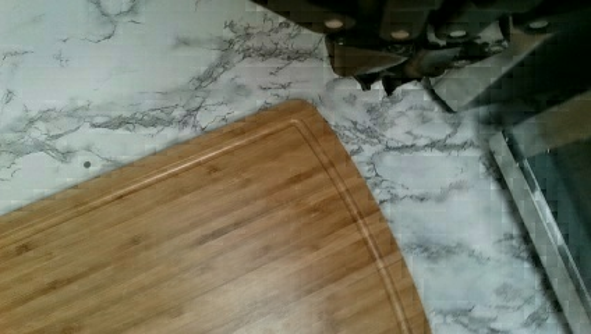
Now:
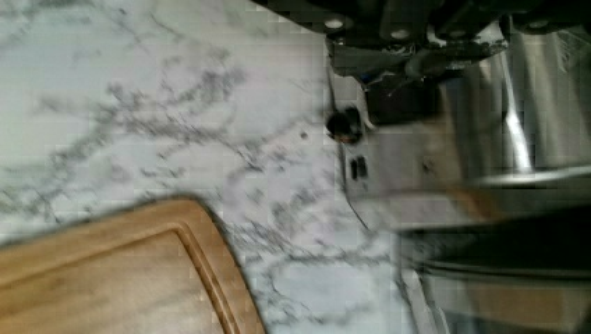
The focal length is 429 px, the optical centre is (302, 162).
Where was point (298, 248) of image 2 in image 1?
[393, 139]
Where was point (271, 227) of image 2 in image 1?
[367, 124]
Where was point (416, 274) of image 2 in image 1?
[504, 140]
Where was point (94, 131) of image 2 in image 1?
[218, 58]
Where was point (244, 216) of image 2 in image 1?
[344, 116]
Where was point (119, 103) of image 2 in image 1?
[234, 35]
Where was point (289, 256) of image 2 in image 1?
[385, 147]
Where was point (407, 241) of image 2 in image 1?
[487, 127]
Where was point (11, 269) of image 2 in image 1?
[175, 161]
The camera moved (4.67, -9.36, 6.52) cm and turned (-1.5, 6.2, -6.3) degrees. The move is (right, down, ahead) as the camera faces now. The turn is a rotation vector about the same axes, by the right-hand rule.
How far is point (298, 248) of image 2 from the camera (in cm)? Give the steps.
In image 1: (393, 139)
Lens distortion: small
With the camera's turn undone = (393, 139) rotated by (1.5, -6.2, 6.3) degrees = (348, 136)
Disparity in y = 136 − 248 = -112 px
Pixels from centre = 136 − 162 = -26 px
Depth = (focal length × move down − pixels from centre × move ahead) / disparity = (429 × (-9.36) − (-26) × 6.52) / (-112) = (-4015.44 − (-169.52)) / (-112) = -3845.92 / (-112) = 34.3 cm
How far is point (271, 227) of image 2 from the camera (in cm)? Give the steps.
In image 1: (367, 124)
Lens distortion: small
With the camera's turn undone = (367, 124) rotated by (1.5, -6.2, 6.3) degrees = (325, 118)
Disparity in y = 118 − 227 = -109 px
Pixels from centre = 118 − 162 = -44 px
Depth = (focal length × move down − pixels from centre × move ahead) / disparity = (429 × (-9.36) − (-44) × 6.52) / (-109) = (-4015.44 − (-286.88)) / (-109) = -3728.56 / (-109) = 34.2 cm
